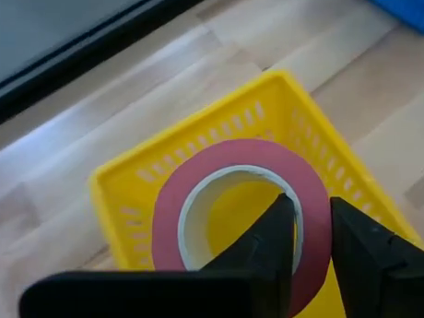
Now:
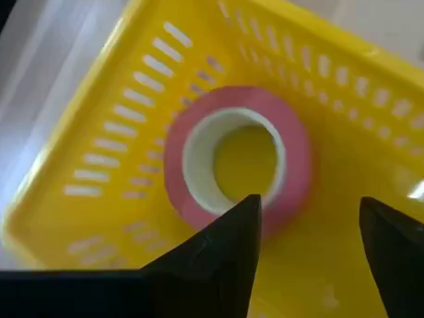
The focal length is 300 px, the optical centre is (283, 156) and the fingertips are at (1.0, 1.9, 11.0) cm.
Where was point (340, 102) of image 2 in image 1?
[332, 188]
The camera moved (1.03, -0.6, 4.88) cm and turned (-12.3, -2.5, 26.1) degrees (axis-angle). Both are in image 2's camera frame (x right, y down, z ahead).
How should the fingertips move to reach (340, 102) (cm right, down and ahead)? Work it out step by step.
Same point in image 1: (332, 188)
Lens distortion: small
With the camera's turn undone = (332, 188) rotated by (12.3, 2.5, -26.1) degrees = (340, 97)
Shift in y = 97 - 102 = -5 px, too small to triangulate
Estimated depth ≈ 11.9 cm
Right of the camera = (x - centre x) · depth / focal length = (340 - 283) · 11.9 / 300 = 2.3 cm
Down from the camera = (y - centre y) · depth / focal length = (102 - 156) · 11.9 / 300 = -2.1 cm
From the fingertips = (right, down, depth) - fingertips = (2.3, -2.1, 11.9) - (1.0, 1.9, 11.0) = (1.3, -4.0, 0.9) cm
Between the fingers? no
